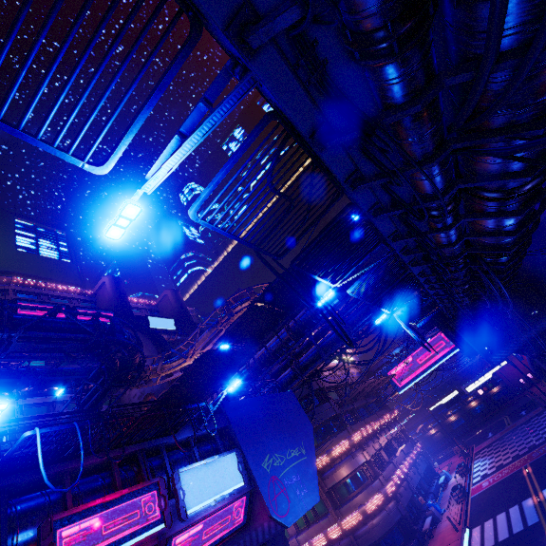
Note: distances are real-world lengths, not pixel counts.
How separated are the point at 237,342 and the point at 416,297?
13.9 meters

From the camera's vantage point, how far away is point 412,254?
9.92m

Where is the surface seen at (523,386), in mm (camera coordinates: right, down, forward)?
(44314, 20121, 52769)

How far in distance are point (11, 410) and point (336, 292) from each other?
45.3 metres

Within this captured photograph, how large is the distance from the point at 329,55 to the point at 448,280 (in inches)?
426

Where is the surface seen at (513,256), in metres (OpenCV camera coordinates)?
(9.01, -0.60, 11.21)

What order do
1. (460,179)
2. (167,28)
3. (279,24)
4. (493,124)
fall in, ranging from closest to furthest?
(279,24) → (167,28) → (493,124) → (460,179)

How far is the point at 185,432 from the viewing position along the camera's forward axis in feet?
43.6

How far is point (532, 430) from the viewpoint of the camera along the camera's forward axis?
33.5 meters

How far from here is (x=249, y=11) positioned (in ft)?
10.5

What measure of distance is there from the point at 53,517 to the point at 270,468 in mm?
9488

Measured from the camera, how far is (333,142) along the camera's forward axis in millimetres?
4783

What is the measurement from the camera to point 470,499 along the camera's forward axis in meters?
27.5

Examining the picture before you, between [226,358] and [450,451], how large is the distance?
4923 cm

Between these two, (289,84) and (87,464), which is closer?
(289,84)

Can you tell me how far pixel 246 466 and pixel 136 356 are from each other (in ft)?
45.2

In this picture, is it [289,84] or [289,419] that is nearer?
[289,84]

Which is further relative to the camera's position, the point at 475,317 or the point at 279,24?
the point at 475,317

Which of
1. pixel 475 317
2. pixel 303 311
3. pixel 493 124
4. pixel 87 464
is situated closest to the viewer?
pixel 493 124

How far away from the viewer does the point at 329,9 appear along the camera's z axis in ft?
9.04

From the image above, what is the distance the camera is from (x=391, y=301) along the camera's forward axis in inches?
591

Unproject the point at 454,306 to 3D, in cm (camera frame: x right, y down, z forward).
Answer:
(1235, 226, 2041)

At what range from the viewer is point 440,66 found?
5292 millimetres
